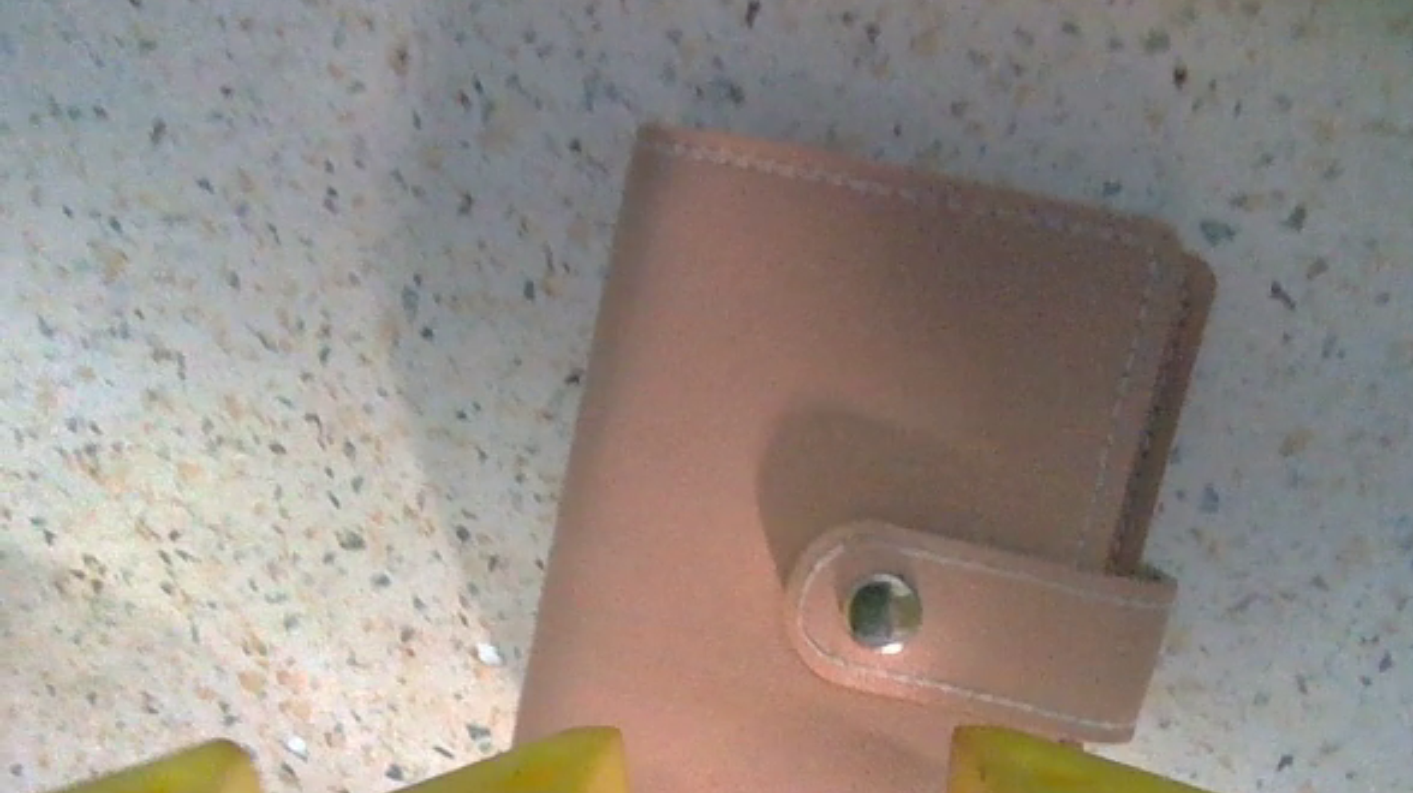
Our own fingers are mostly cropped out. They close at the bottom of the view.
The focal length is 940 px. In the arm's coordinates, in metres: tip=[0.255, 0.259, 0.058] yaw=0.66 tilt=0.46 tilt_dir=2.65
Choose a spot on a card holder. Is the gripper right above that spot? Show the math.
Card holder: at (883, 397)
Where the gripper would land: (828, 689)
Error right in the picture ≈ 0.007 m
Error up in the picture ≈ 0.037 m
Picture right, in the arm's axes = (cos(yaw), sin(yaw)) = (cos(0.66), sin(0.66)) = (0.790, 0.613)
Picture up, in the arm's axes = (-sin(yaw), cos(yaw)) = (-0.613, 0.790)
Move = error right * picture right + error up * picture up = 0.007 * (0.790, 0.613) + 0.037 * (-0.613, 0.790) = (-0.017, 0.034) m
Target = tip + move = (0.255, 0.259) + (-0.017, 0.034) = (0.238, 0.293) m
Length of the move = sqrt((-0.017)^2 + 0.034^2) = 0.038 m
Lined up (within 0.02 m)? 0.038 >= 0.02, so no
